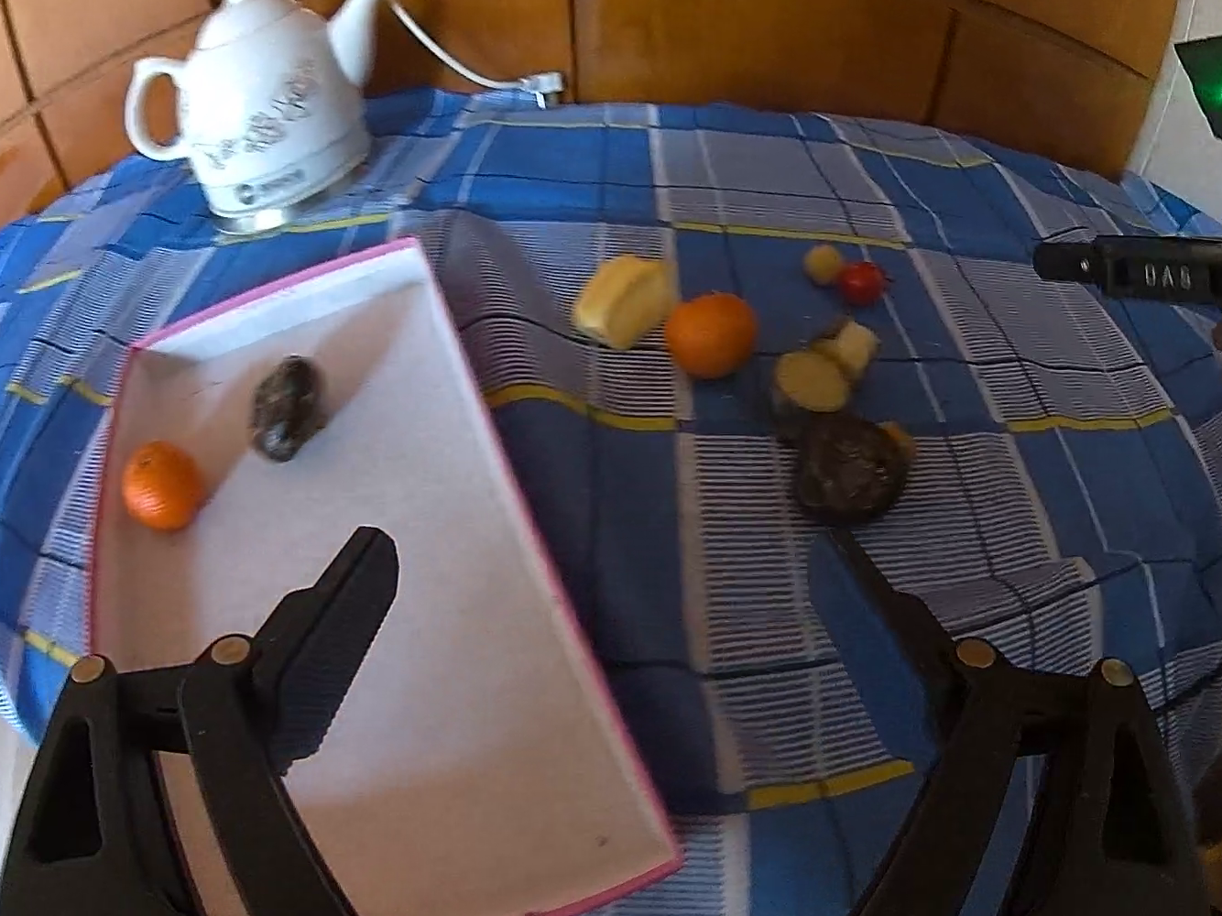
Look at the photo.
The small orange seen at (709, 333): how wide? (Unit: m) 0.042 metres.
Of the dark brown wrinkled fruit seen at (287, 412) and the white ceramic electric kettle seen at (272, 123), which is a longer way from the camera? The white ceramic electric kettle.
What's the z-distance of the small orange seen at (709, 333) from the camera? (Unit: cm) 24.0 centimetres.
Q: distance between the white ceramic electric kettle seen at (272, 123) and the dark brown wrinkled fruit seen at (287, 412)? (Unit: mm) 240 millimetres.
